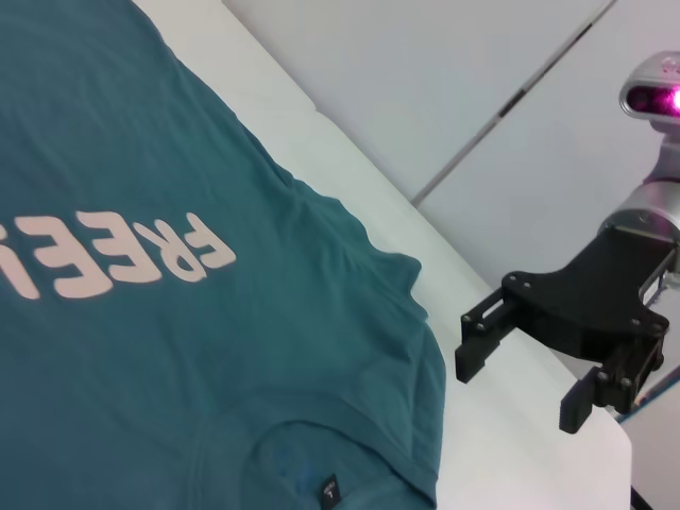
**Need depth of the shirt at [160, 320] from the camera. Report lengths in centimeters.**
Its depth is about 34.5 cm.

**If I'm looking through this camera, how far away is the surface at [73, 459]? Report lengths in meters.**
0.250 m or so.

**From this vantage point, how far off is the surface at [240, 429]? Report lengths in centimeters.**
About 32.3 cm from the camera.

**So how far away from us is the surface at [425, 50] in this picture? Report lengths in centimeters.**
Approximately 83.9 cm.

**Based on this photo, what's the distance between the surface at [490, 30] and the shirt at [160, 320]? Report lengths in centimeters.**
It comes to 62.2 cm.

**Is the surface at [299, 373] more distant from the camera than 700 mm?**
no

